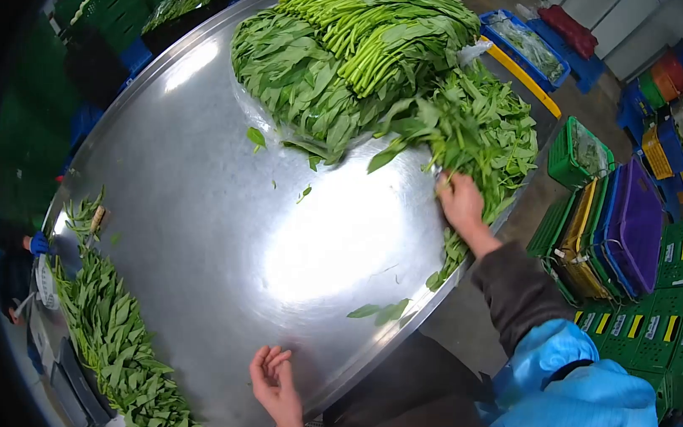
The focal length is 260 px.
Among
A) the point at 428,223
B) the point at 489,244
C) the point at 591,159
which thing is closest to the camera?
the point at 489,244

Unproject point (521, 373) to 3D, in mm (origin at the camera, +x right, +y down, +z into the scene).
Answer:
(194, 186, 197)

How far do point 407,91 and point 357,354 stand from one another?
57.4 centimetres

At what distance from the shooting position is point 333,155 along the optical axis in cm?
49.3

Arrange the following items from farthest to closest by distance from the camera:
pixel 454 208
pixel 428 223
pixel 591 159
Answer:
1. pixel 591 159
2. pixel 428 223
3. pixel 454 208

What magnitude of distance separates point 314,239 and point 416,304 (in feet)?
0.796

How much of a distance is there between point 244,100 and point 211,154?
147 millimetres

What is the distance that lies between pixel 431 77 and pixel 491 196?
333 millimetres

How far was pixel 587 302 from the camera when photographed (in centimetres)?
90.1

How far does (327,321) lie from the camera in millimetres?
470

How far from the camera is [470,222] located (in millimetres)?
428

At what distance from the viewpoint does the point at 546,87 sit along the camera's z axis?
1027 millimetres

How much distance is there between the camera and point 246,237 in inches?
19.91

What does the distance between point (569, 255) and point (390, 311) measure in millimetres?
1062

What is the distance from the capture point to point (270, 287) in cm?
48.2

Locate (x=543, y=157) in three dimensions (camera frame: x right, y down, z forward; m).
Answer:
(1.650, -0.472, 1.622)

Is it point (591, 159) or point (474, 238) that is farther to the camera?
point (591, 159)

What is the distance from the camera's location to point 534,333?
22.8 centimetres

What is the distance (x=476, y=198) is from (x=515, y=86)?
0.578 meters

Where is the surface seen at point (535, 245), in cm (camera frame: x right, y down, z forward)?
(118.6, 20.7, 126.5)

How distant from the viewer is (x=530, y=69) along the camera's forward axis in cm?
101.2

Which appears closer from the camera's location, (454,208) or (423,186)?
(454,208)

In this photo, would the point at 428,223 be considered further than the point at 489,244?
Yes
